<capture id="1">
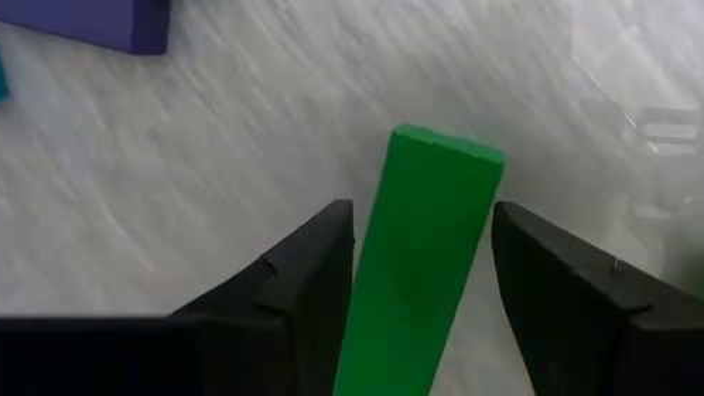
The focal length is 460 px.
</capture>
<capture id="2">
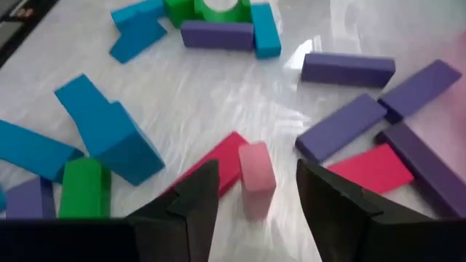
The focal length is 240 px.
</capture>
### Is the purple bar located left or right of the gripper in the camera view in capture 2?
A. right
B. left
A.

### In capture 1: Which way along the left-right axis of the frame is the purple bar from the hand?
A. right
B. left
B.

